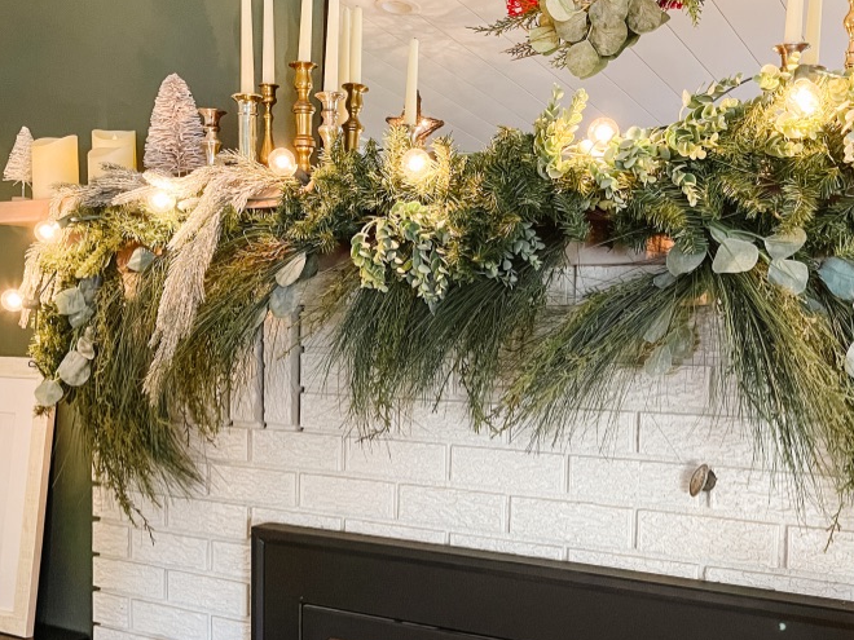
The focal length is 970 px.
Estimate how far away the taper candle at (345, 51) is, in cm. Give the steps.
Opposite edges: (346, 6), (344, 83)
Real size ≈ 13.1 cm
Apparent size = √((346 - 344)² + (83 - 6)²) = 77 px
Distance = focal length × real size / apparent size = 970 × 13.1 / 77 = 165.0 cm
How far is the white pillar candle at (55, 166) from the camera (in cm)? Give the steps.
Opposite edges: (49, 137), (49, 198)
Real size ≈ 13.0 cm
Apparent size = 198 - 137 = 61 px
Distance = focal length × real size / apparent size = 970 × 13.0 / 61 = 206.7 cm
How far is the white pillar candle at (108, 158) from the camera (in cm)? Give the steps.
Opposite edges: (94, 130), (94, 180)
Real size ≈ 10.2 cm
Apparent size = 180 - 130 = 50 px
Distance = focal length × real size / apparent size = 970 × 10.2 / 50 = 197.9 cm
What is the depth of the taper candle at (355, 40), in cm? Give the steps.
Opposite edges: (356, 6), (354, 83)
Real size ≈ 13.0 cm
Apparent size = √((356 - 354)² + (83 - 6)²) = 77 px
Distance = focal length × real size / apparent size = 970 × 13.0 / 77 = 163.8 cm
